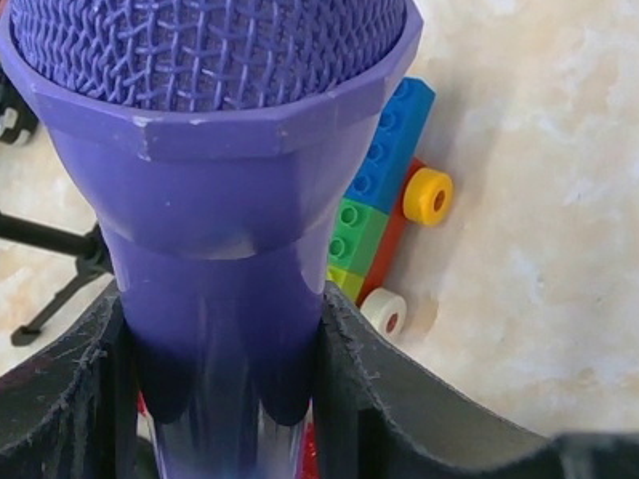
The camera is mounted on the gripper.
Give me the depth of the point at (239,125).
7.0 centimetres
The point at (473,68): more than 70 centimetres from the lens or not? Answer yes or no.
No
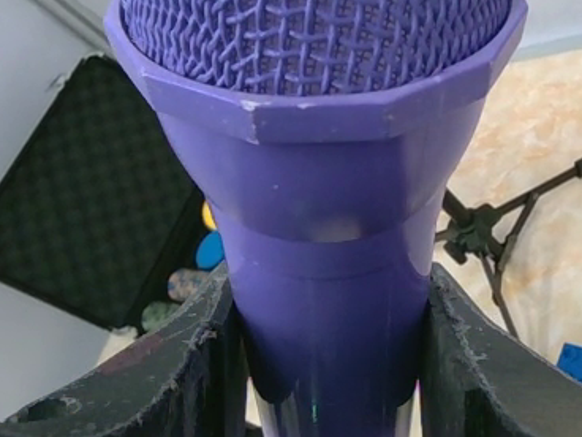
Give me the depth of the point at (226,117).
7.4 centimetres
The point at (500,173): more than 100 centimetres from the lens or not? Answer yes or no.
No
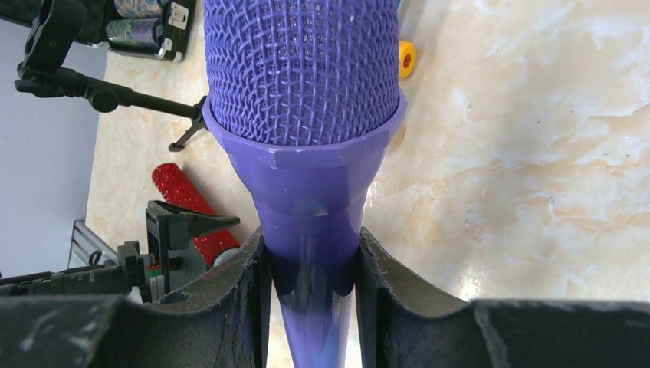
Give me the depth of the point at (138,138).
56.4 centimetres
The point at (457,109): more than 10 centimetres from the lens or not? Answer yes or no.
Yes
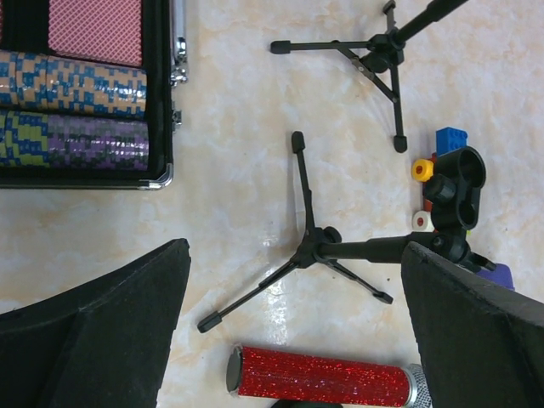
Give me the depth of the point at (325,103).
41.5 centimetres
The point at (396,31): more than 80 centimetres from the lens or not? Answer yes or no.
No
